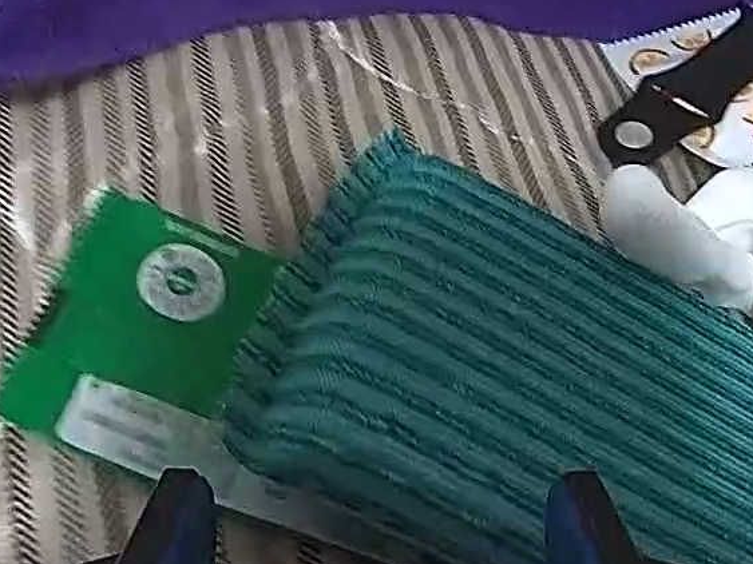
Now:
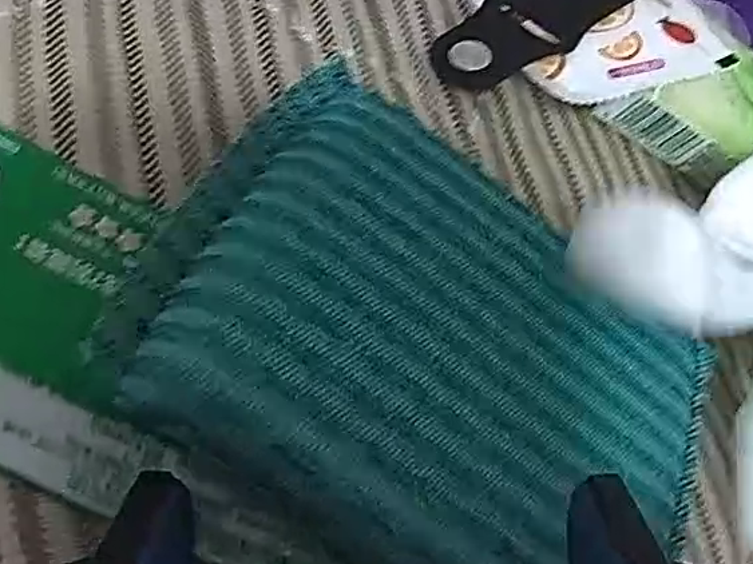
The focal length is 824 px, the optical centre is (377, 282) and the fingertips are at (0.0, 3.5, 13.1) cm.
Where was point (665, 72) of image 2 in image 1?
out of view
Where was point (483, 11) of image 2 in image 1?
[639, 93]
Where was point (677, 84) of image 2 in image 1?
out of view
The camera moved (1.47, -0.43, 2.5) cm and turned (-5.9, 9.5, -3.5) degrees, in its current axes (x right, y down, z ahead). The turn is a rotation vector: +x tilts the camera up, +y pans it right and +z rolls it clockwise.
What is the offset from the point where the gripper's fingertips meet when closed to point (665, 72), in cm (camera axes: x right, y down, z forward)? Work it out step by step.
In image 1: out of view, so can't triangulate
Depth: about 20.5 cm
Right of the camera: about 7.7 cm
Down from the camera: about -5.6 cm
From the fingertips = (right, down, depth) - fingertips = (7.7, -5.6, 20.5) - (0.0, 3.5, 13.1) = (7.7, -9.1, 7.4) cm
Between the fingers? no
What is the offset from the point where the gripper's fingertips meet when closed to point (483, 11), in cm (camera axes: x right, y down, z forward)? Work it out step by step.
In image 1: (639, 93)
Lens distortion: too large to triangulate
Depth: about 20.9 cm
Right of the camera: about 2.8 cm
Down from the camera: about -7.2 cm
From the fingertips = (right, down, depth) - fingertips = (2.8, -7.2, 20.9) - (0.0, 3.5, 13.1) = (2.8, -10.7, 7.8) cm
Between the fingers? no
